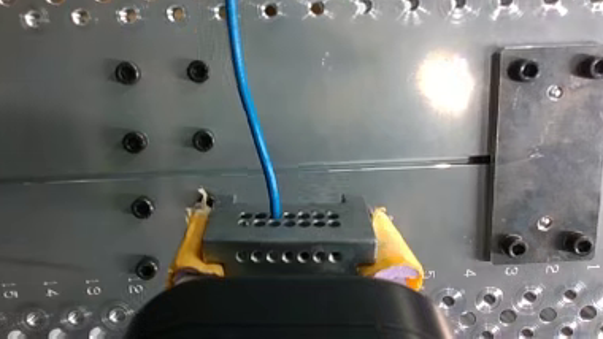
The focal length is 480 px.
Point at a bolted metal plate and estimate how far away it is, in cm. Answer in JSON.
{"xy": [553, 100], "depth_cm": 21.0}
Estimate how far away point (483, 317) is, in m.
0.23
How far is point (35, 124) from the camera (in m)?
0.21
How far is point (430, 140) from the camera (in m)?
0.22
